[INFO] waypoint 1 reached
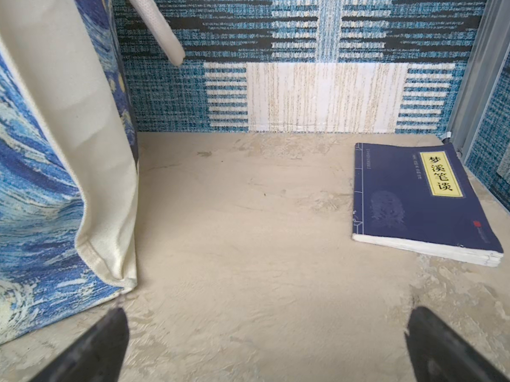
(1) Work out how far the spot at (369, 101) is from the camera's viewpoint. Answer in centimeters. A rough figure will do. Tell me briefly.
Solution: 46 cm or so.
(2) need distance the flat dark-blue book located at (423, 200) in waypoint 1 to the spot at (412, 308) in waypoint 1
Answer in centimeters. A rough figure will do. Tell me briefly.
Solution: Around 13 cm.
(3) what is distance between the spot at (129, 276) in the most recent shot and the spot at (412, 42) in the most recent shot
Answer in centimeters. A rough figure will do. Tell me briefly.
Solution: Approximately 46 cm.
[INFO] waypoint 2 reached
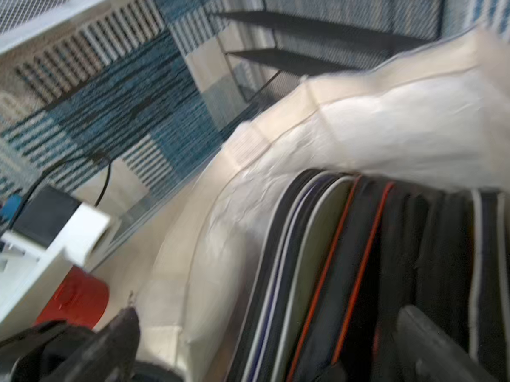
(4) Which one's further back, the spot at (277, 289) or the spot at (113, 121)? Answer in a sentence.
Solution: I think the spot at (113, 121).
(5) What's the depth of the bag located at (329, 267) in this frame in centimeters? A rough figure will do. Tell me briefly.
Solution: Roughly 24 cm from the viewpoint.
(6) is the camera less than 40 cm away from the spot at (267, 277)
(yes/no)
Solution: yes
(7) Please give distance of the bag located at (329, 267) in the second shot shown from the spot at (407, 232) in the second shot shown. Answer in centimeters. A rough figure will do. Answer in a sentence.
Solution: It's about 7 cm.
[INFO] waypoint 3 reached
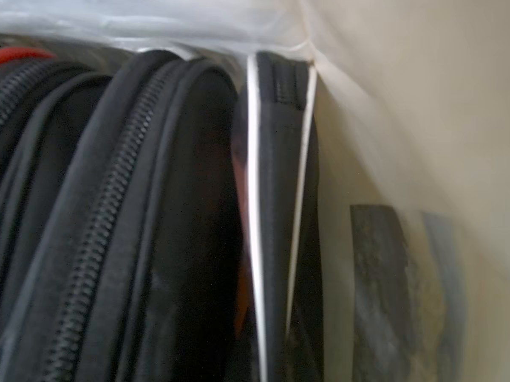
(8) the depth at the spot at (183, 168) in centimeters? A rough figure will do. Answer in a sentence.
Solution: The camera is 8 cm from the spot at (183, 168).
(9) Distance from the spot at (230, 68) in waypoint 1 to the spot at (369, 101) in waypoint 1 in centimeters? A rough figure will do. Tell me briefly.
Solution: Best guess: 23 cm.
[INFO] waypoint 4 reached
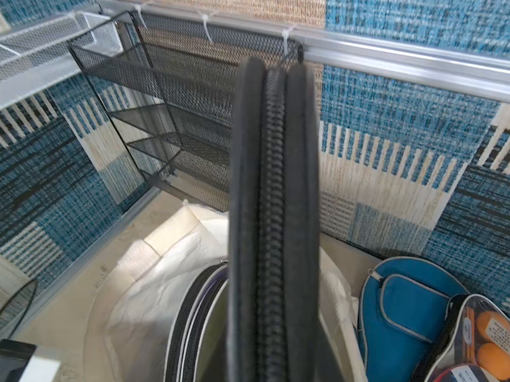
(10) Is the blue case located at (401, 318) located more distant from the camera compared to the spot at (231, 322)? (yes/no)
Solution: yes
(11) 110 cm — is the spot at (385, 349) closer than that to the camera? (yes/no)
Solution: yes
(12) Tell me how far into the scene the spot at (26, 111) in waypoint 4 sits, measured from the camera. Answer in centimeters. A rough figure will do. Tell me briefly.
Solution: Somewhere near 50 cm.
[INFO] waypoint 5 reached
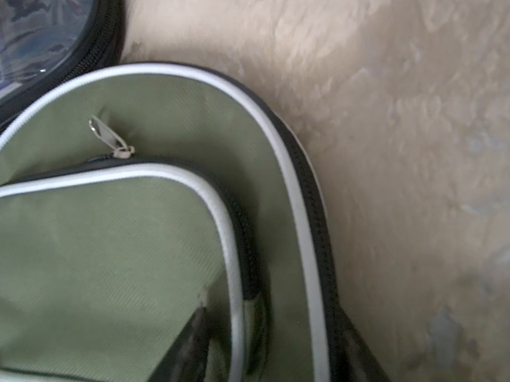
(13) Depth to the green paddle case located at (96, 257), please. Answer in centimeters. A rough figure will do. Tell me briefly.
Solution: Approximately 11 cm.
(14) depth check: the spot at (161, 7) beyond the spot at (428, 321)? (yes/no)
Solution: yes
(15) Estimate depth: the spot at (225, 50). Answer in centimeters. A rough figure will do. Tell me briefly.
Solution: About 12 cm from the camera.
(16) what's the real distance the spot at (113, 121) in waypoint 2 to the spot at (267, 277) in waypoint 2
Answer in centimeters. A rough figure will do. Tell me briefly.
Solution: About 45 cm.
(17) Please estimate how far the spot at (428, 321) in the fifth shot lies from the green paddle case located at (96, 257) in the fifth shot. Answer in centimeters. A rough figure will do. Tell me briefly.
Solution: Roughly 11 cm in a straight line.
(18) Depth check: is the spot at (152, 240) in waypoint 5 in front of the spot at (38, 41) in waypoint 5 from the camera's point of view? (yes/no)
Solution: yes
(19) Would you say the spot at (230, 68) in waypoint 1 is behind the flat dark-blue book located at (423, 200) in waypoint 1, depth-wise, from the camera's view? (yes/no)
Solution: yes
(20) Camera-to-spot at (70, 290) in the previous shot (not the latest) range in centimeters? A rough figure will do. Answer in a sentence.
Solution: I'd estimate 60 cm.
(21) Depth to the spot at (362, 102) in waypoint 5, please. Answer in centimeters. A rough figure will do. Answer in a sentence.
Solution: The depth is 9 cm.
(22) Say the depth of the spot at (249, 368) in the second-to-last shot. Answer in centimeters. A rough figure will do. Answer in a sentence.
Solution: That's 8 cm.
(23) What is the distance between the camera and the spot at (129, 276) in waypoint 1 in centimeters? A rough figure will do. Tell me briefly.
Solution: Estimated at 26 cm.
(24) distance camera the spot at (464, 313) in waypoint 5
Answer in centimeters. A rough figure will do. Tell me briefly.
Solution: About 8 cm.
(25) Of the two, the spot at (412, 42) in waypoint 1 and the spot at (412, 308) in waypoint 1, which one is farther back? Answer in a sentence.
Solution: The spot at (412, 42) in waypoint 1 is further away.
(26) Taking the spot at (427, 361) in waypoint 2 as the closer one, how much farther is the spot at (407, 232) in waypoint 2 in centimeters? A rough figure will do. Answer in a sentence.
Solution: That's about 16 cm.
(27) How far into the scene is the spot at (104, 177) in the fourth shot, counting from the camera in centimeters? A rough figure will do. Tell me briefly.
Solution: Close to 68 cm.
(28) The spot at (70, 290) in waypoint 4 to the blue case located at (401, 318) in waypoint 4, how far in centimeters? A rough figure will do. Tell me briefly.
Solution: Roughly 61 cm in a straight line.
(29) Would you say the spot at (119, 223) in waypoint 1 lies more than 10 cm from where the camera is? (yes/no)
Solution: yes
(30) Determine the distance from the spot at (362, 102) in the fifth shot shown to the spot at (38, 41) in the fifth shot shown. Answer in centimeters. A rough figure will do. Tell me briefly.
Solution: roughly 17 cm
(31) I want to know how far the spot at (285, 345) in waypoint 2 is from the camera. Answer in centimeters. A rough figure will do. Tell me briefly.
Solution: Around 22 cm.
